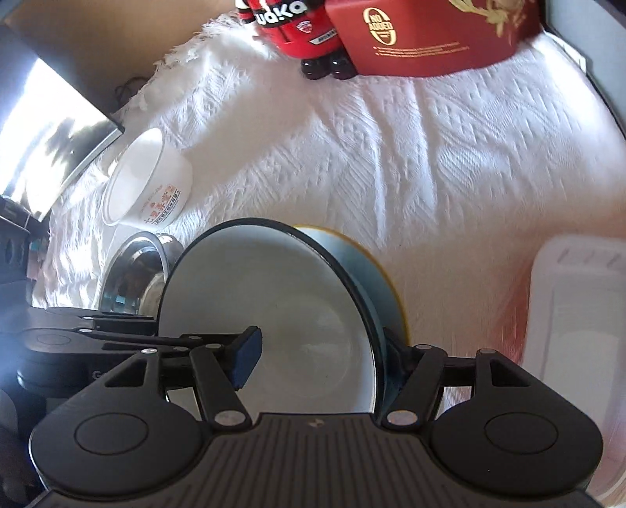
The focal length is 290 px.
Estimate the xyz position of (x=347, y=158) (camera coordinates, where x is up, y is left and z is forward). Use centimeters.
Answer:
(10.0, -2.9, 26.5)

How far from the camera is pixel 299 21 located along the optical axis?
0.708ft

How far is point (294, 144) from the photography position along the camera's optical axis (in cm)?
30.0

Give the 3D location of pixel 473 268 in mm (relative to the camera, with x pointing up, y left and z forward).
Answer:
(-4, -114, 190)

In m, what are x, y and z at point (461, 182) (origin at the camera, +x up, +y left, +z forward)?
(0.066, -0.118, 0.210)

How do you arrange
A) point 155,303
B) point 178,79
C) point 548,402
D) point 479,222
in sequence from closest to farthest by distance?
point 548,402 < point 479,222 < point 155,303 < point 178,79

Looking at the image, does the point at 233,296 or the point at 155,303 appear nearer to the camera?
the point at 233,296

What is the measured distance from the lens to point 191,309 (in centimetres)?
15.6

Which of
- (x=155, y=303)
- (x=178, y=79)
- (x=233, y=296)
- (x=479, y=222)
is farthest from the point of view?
(x=178, y=79)

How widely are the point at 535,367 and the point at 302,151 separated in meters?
0.288

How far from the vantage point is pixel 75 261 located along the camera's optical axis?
1.571 feet

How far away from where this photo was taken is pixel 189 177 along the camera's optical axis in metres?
0.355

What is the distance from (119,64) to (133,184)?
0.281 metres

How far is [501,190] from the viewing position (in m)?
0.193

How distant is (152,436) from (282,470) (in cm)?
2.8

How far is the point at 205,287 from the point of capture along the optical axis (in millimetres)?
155

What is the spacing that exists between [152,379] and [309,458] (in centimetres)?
4.8

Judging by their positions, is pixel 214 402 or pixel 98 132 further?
pixel 98 132

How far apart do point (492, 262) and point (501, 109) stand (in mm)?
152

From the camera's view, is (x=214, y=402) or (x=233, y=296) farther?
(x=233, y=296)

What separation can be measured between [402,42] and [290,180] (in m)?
0.186

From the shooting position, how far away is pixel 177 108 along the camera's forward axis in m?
0.387

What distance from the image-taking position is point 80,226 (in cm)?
46.9
